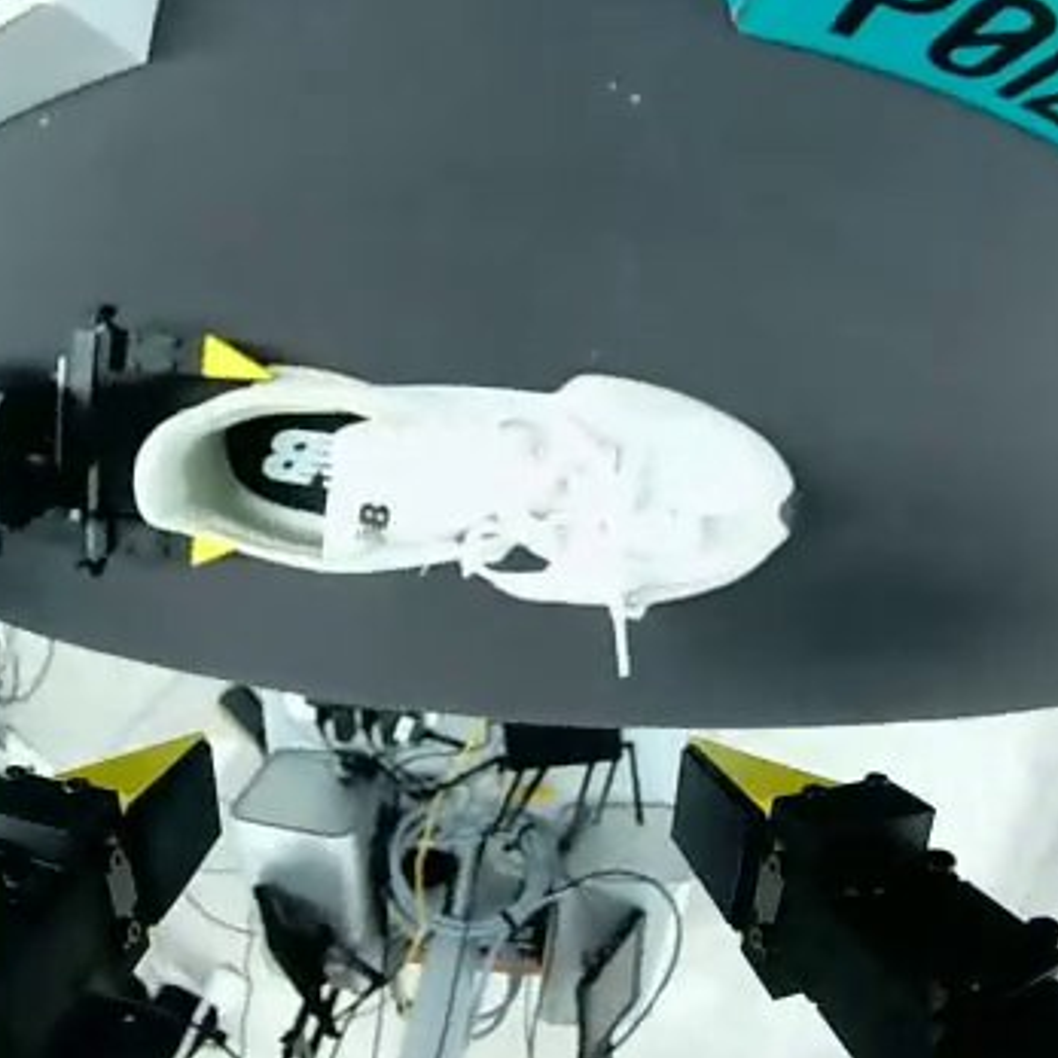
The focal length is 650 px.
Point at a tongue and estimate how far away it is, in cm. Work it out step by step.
Position in the image: (407, 480)
Opposite edges: (330, 489), (529, 489)
Span in the image = 529 − 330 = 199 px
True span ≈ 7.0 cm
Depth = focal length × true span ÷ span in the image = 650 × 7.0 ÷ 199 = 22.9 cm
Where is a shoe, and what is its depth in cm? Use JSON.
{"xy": [617, 495], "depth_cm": 23.7}
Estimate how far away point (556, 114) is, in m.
0.289
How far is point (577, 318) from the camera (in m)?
0.311
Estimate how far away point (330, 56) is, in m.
0.298
